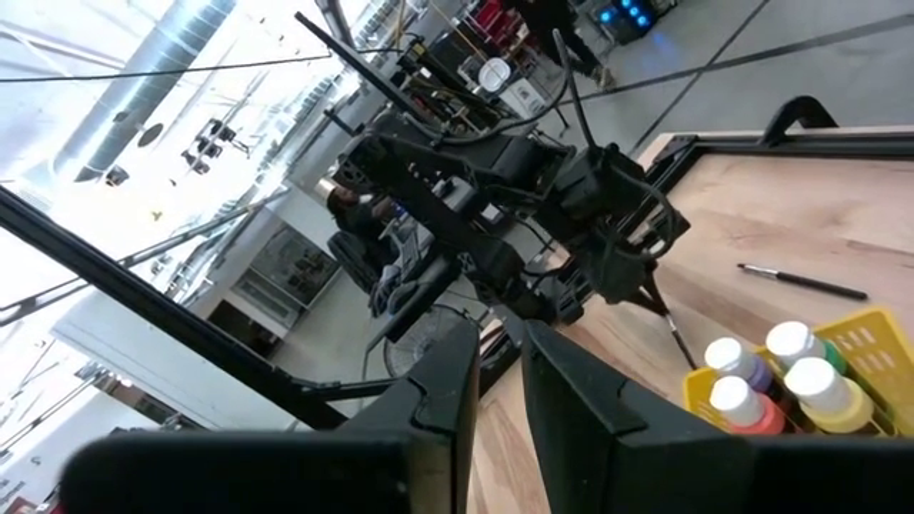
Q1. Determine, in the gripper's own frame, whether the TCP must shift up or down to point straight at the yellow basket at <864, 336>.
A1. down

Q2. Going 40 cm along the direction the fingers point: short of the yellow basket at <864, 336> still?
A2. no

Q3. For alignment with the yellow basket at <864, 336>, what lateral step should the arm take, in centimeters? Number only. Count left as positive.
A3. -27.8

